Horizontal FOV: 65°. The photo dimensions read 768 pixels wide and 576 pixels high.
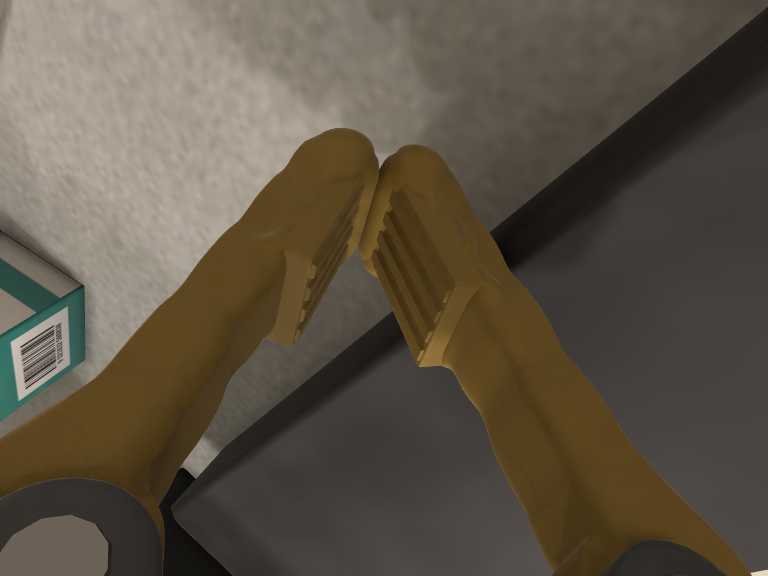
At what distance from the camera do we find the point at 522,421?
0.090 meters

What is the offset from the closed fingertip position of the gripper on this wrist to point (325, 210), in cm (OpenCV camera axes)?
(-0.7, 0.8, -2.9)

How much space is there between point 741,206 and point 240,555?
217 millimetres

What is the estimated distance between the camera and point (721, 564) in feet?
0.241

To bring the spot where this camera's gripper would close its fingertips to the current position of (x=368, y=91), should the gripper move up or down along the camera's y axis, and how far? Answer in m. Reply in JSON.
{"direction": "up", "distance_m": 0.028}

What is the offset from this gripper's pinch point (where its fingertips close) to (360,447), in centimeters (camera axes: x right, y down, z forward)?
(-0.3, 6.6, 3.4)

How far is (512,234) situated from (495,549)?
91mm

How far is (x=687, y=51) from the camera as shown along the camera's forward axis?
11.7cm

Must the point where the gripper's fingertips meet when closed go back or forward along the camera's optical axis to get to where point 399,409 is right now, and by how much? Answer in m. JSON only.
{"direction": "forward", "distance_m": 0.019}

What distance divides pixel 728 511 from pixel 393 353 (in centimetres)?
7.8

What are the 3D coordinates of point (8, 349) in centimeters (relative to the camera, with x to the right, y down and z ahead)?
(-14.4, 2.4, 23.0)

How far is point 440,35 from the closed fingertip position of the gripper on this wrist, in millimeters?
39

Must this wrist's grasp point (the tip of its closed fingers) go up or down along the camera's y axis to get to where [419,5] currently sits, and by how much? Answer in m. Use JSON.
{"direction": "up", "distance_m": 0.042}

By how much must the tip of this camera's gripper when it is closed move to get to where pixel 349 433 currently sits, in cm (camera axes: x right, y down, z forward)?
(-0.6, 6.2, 3.3)

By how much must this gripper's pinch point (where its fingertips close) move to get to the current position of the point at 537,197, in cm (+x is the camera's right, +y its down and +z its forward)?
(3.9, 0.0, 0.6)

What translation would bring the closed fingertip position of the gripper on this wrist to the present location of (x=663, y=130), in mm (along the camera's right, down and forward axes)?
(48, -3, -39)

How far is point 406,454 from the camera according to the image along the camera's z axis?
0.161 meters

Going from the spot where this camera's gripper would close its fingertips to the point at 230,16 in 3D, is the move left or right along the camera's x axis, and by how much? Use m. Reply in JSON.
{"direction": "left", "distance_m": 0.037}

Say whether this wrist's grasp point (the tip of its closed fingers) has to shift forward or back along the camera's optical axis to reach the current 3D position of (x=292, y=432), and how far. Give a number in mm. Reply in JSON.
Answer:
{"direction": "forward", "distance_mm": 44}

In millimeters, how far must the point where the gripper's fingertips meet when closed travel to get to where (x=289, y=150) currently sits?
47
